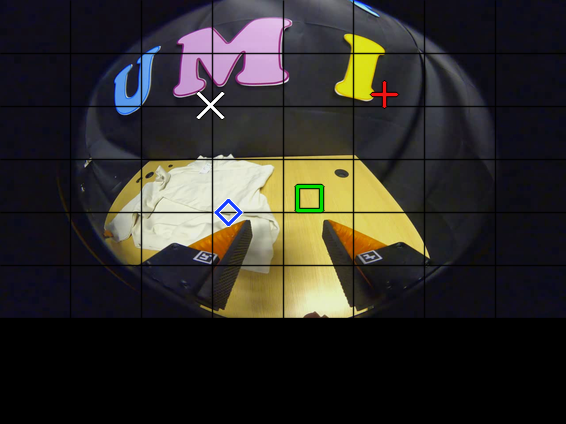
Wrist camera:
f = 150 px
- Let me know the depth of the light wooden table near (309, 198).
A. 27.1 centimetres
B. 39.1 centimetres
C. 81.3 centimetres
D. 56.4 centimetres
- B. 39.1 centimetres
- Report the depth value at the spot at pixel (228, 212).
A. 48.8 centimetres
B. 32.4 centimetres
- B. 32.4 centimetres
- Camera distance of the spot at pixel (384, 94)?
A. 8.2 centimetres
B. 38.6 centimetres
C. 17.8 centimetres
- B. 38.6 centimetres
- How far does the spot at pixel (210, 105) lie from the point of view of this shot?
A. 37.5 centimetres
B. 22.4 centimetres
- A. 37.5 centimetres
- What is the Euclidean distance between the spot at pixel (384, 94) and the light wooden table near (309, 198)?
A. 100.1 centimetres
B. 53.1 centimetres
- B. 53.1 centimetres
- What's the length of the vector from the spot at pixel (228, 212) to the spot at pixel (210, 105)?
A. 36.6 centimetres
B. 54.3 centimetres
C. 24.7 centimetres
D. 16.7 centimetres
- A. 36.6 centimetres
